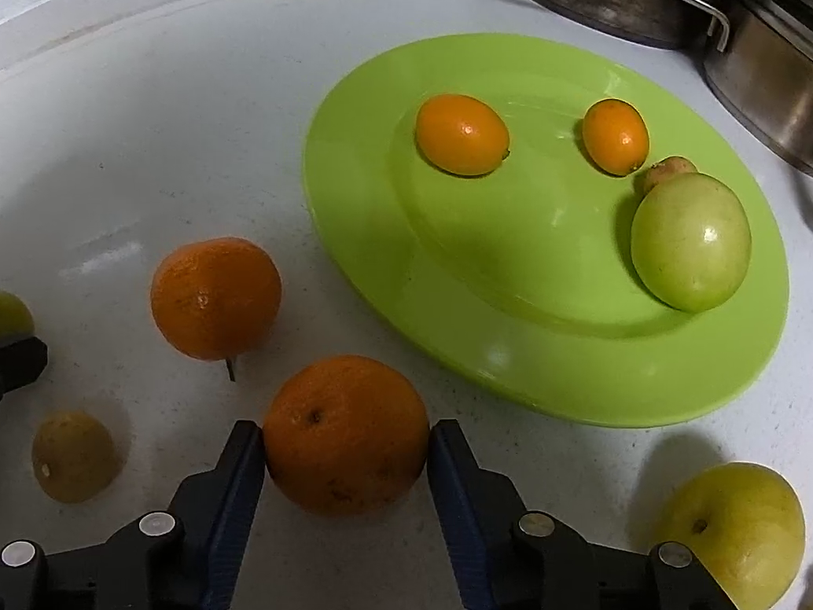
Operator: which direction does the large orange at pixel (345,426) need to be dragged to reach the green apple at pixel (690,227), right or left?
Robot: right
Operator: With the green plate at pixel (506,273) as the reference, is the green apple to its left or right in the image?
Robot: right
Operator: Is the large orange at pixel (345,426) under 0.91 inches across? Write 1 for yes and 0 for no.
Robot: 0
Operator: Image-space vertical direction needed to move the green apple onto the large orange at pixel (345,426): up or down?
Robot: down
